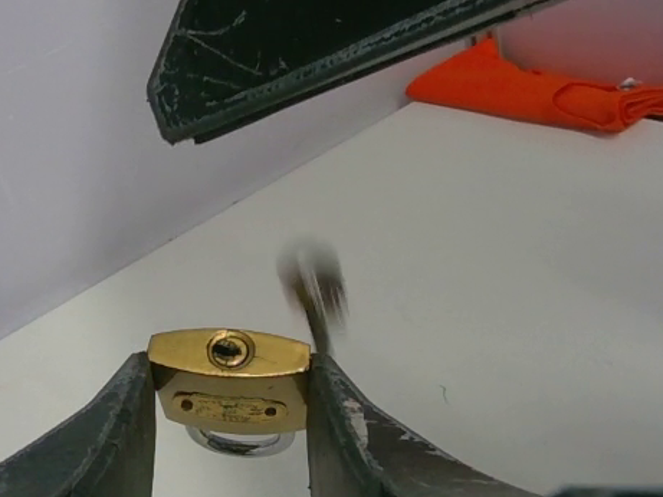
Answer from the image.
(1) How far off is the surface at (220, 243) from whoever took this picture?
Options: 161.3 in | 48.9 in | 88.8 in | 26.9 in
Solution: 26.9 in
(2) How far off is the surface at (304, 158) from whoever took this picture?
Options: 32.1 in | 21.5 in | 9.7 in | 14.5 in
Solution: 32.1 in
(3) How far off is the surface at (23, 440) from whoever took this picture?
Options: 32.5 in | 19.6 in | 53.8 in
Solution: 19.6 in
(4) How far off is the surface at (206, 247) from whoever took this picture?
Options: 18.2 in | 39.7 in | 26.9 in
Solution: 26.9 in
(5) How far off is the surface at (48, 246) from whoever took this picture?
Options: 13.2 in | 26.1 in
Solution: 26.1 in
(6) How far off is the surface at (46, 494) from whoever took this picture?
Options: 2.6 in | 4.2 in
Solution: 2.6 in
